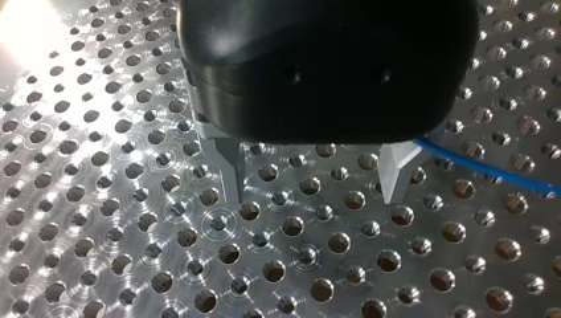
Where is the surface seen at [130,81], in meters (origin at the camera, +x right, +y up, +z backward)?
(-0.084, 0.049, -0.220)

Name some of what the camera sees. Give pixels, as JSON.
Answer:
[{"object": "blue cable", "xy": [490, 168]}]

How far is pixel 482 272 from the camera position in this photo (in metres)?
0.152

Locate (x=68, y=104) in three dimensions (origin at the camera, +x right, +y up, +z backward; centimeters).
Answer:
(-11.6, 3.6, -21.6)

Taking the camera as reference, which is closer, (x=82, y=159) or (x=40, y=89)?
(x=82, y=159)

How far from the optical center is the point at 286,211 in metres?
0.173

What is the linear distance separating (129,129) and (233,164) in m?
0.085

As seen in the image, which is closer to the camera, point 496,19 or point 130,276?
point 130,276

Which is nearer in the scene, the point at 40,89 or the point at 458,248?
the point at 458,248

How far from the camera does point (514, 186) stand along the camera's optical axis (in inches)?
6.59

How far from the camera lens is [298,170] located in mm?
182

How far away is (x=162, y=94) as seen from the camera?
21.3 centimetres

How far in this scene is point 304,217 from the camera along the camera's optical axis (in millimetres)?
171

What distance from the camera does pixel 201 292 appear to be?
16.0 cm

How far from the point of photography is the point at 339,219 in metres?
0.169

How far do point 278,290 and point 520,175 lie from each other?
0.365 ft

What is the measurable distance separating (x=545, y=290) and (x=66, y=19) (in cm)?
28.8

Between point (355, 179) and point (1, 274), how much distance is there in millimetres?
158
